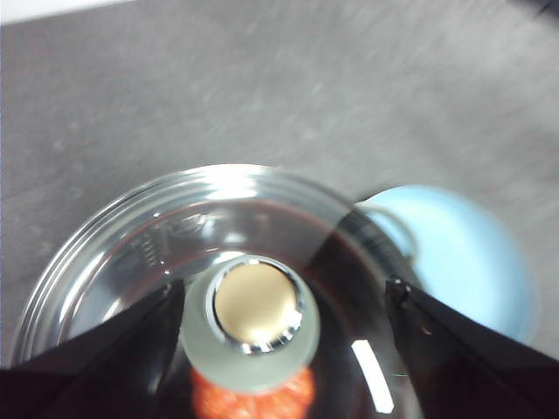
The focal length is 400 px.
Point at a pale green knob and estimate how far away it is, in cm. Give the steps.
Position in the image: (252, 319)
Endpoints: (224, 276), (290, 334)
Apparent size = sqrt((290 - 224)^2 + (334 - 276)^2) = 88 px
Real size ≈ 4.1 cm
Depth = focal length * real size / apparent size = 400 * 4.1 / 88 = 18.6 cm
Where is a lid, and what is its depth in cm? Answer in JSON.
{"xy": [166, 245], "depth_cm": 26.9}
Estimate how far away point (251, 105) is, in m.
0.518
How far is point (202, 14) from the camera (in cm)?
59.8
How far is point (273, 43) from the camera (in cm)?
59.0
